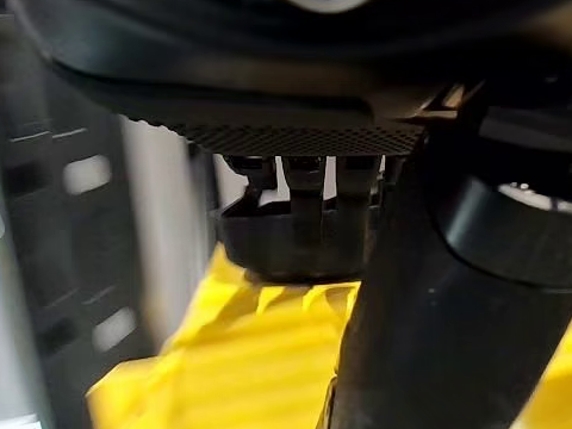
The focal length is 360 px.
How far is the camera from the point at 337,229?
0.157m

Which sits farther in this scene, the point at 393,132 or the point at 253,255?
the point at 253,255

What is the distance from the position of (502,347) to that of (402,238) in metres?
0.026

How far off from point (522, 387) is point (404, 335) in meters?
0.024

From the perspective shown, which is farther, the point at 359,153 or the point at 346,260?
the point at 346,260

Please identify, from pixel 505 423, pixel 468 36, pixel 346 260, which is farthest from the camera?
pixel 346 260

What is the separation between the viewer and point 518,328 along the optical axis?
0.186ft

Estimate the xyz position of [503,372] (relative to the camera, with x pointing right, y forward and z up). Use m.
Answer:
(0.039, 0.060, -0.029)

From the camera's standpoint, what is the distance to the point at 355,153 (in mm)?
78

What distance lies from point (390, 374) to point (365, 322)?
1.1cm

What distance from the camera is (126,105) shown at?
0.065 m

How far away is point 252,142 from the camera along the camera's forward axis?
0.081 m

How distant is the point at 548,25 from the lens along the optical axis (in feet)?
0.136

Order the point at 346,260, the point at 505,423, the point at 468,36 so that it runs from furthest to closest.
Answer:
1. the point at 346,260
2. the point at 505,423
3. the point at 468,36

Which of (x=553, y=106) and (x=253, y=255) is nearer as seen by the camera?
(x=553, y=106)

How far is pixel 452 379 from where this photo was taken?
63 mm

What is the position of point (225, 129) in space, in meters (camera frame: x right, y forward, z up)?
(-0.012, 0.076, 0.017)

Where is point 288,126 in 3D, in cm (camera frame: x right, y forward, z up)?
(0.1, 6.6, 1.6)

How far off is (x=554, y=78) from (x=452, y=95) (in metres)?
0.014

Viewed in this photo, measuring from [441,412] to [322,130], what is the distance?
59 mm

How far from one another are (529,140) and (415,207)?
20mm

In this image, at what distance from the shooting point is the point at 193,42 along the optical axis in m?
0.050

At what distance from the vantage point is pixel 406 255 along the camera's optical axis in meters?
0.063
